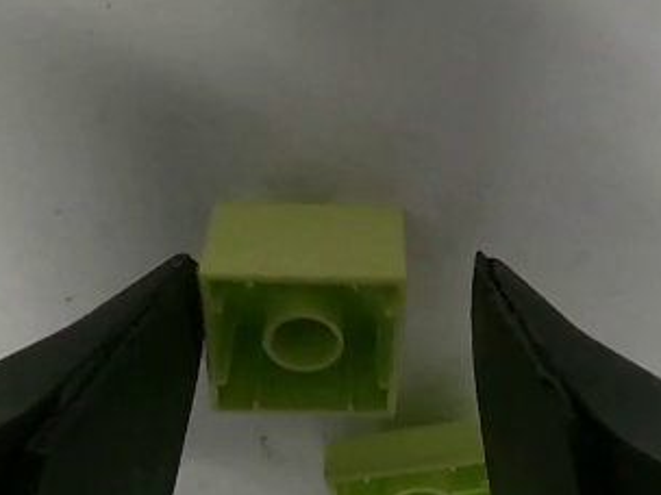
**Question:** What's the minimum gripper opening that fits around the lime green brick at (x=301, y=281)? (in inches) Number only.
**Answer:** 1.2

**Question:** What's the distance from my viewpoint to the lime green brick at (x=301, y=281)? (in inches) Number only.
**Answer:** 5.2

